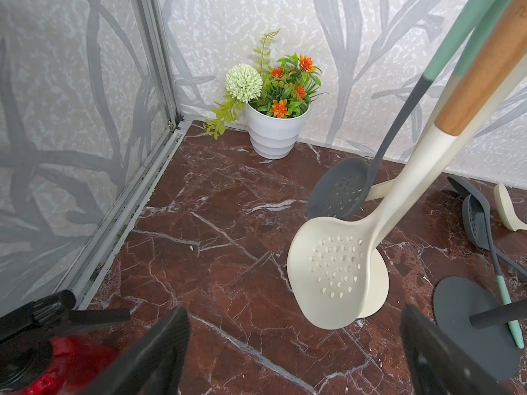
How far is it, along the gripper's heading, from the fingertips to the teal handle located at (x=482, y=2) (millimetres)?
97 mm
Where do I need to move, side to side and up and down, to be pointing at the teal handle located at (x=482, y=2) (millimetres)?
Right 104 mm; up 115 mm
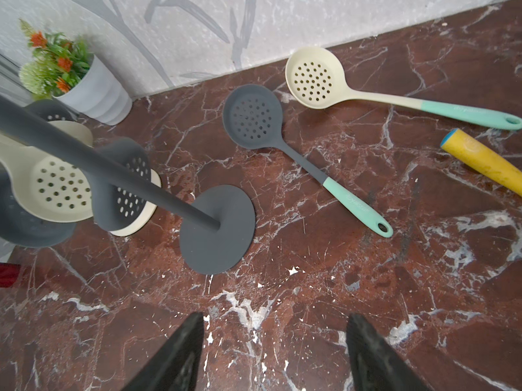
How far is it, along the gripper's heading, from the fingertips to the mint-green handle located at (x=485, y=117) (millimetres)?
227 mm
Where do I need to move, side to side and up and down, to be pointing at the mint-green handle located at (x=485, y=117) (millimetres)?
Right 264 mm; up 48 mm
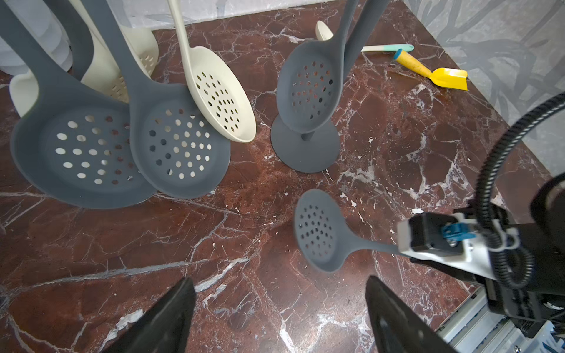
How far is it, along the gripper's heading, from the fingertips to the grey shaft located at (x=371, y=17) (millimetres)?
174 mm
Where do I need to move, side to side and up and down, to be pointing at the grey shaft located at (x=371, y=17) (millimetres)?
Right 88 mm; up 129 mm
